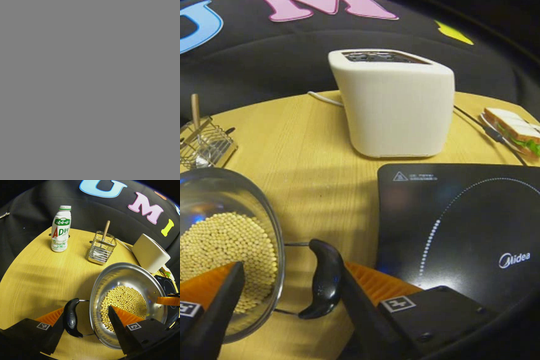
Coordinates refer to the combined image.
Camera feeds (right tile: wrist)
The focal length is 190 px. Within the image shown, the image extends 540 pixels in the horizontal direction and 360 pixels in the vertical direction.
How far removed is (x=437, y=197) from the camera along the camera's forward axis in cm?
16.5

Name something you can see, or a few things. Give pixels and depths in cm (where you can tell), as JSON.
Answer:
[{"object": "sandwich", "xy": [518, 131]}, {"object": "induction cooktop", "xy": [468, 225]}, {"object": "white toaster", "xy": [391, 104], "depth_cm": 17.9}]

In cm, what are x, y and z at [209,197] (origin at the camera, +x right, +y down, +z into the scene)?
(-17.6, 2.1, 16.8)

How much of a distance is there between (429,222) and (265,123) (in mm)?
385

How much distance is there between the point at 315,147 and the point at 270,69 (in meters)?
0.54

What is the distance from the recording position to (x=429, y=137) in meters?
0.22

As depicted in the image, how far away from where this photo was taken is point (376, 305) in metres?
0.08

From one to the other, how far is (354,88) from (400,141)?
0.304 ft

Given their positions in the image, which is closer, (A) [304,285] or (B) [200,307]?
(B) [200,307]

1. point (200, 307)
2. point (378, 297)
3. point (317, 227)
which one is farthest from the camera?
point (317, 227)

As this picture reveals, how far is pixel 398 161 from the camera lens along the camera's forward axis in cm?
26.0

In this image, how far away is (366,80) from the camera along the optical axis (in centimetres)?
15.7

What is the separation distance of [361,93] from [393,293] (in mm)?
190

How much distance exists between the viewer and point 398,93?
0.17m

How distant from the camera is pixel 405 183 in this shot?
17.8 cm

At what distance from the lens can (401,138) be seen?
0.734 feet

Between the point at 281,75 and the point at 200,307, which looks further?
the point at 281,75

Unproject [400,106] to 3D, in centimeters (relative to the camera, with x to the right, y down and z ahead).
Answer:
(5.3, -8.8, 18.1)
